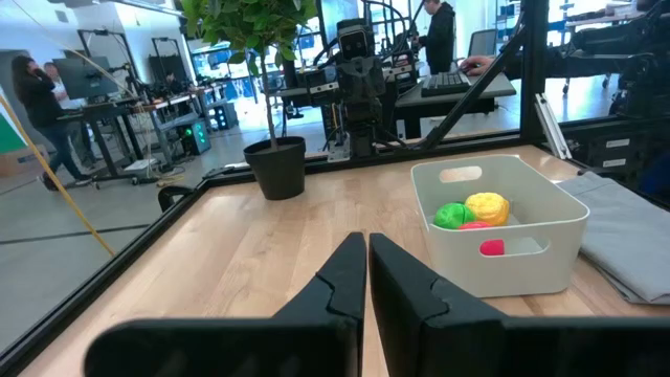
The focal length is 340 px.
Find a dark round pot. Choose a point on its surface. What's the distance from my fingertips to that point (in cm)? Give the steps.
Where the fingertips would meet: pixel (369, 251), depth ~ 11.0 cm
Dark round pot: pixel (277, 165), depth ~ 61.3 cm
Ahead = object depth - fingertip depth = 61.3 - 11.0 = 50.3 cm
Right of the fingertips ~ -11.8 cm
Down from the fingertips ~ -6.6 cm
Total distance = sqrt(ahead**2 + right**2 + down**2) = sqrt(50.3**2 + (-11.8)**2 + (-6.6)**2) = 52.1 cm
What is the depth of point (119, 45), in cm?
454.6
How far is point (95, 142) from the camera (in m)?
4.001
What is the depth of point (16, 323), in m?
1.845
